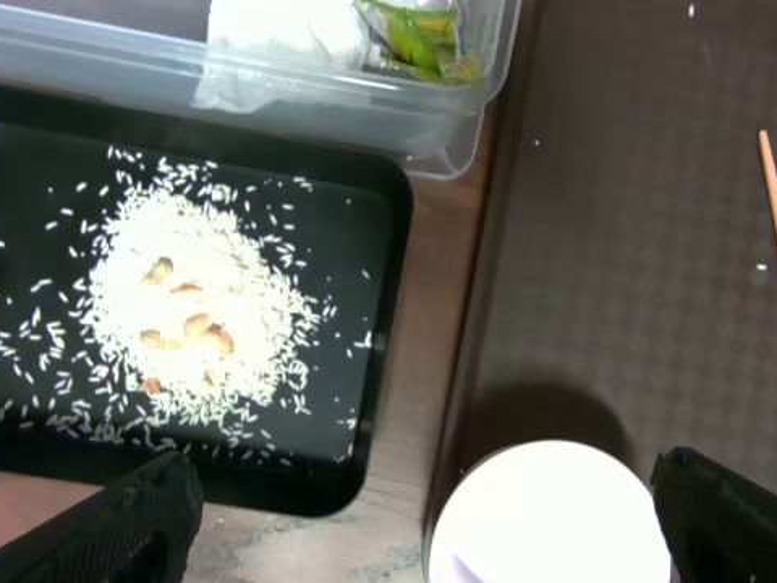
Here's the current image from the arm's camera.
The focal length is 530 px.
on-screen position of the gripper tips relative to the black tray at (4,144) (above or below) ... below
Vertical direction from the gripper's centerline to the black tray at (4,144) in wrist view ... up
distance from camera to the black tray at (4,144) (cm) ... 30.1
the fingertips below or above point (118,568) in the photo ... above
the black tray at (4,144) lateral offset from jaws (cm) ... 24.2 to the left
